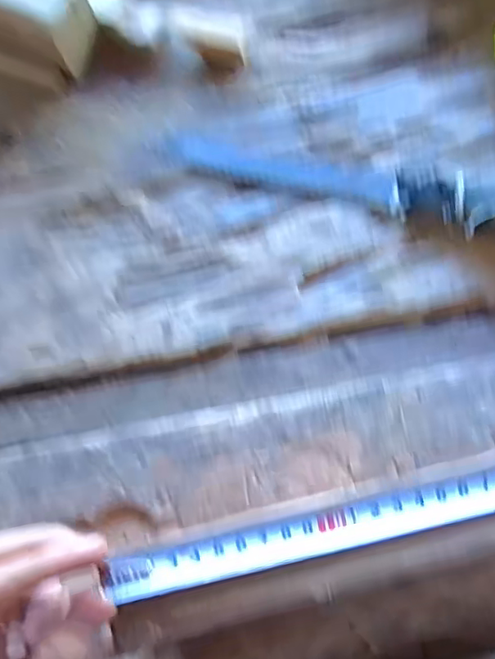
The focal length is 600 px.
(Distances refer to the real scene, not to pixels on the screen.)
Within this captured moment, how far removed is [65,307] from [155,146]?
12.2 centimetres

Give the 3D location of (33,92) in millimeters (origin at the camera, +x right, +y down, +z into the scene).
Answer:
(-139, -156, 433)

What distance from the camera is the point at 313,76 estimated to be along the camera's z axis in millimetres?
417

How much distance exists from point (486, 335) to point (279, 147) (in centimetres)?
18.2

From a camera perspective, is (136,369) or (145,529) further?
(136,369)

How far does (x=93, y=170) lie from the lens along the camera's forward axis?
0.41 meters

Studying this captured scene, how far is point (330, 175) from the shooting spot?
389mm

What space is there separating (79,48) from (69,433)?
251mm

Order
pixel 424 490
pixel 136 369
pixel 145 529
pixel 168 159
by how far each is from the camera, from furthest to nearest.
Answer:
pixel 168 159 → pixel 136 369 → pixel 145 529 → pixel 424 490

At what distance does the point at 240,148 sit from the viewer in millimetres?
405

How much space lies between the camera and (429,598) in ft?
0.96

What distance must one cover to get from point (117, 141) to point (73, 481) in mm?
218

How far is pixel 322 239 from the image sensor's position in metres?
0.37

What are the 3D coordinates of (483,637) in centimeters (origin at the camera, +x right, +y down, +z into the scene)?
(12.4, 16.3, 29.7)

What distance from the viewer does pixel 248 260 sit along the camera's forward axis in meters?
0.38

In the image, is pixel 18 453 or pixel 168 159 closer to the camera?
pixel 18 453

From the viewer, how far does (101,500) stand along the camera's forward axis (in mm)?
340

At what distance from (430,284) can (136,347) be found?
179 mm

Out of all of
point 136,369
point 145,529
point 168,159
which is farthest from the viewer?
point 168,159

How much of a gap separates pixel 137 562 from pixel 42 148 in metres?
0.28

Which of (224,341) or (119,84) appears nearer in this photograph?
(224,341)

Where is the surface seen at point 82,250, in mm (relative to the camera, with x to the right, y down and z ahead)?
(-100, -48, 396)

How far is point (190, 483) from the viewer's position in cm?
33.5
